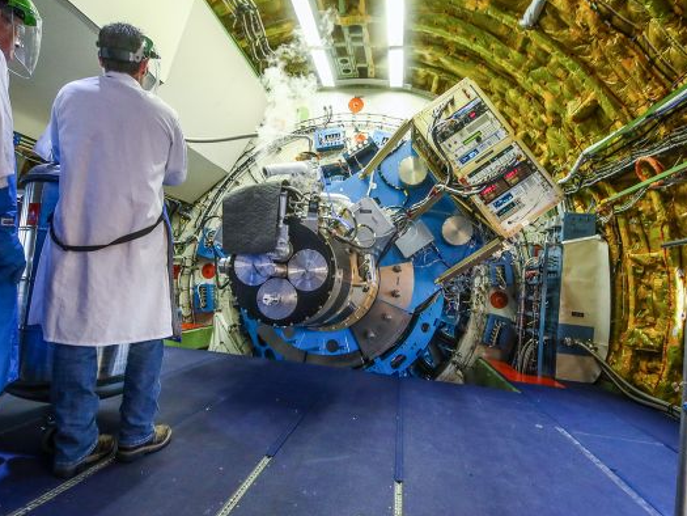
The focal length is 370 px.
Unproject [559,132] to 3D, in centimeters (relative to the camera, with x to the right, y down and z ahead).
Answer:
(353, -206, 585)

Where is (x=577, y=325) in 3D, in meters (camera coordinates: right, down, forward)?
(3.48, 0.98, 5.43)

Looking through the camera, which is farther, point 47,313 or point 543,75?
point 543,75

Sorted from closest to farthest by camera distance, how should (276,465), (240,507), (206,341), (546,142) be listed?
(240,507) < (276,465) < (206,341) < (546,142)

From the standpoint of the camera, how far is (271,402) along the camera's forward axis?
10.2ft

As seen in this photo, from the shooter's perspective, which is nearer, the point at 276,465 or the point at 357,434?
the point at 276,465

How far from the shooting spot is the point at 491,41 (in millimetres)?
5760

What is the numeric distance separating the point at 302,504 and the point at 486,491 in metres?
1.02

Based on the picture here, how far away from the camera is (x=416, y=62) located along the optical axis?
7.01 metres

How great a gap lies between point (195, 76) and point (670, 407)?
712 cm

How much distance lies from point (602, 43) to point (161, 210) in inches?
210

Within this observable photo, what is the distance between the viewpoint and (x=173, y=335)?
2125 millimetres

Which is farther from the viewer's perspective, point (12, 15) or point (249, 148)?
point (249, 148)

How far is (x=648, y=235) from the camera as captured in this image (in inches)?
189

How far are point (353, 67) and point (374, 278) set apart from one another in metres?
4.75

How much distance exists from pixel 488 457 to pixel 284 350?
285 cm

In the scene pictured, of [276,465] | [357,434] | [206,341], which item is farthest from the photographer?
[206,341]

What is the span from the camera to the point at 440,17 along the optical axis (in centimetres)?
586

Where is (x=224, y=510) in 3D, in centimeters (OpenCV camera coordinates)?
(-53, 113, 171)

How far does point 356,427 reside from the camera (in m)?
2.75

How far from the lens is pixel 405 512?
1.80 m

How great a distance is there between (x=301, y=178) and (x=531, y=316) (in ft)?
16.0

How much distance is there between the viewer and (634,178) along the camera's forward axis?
486 centimetres
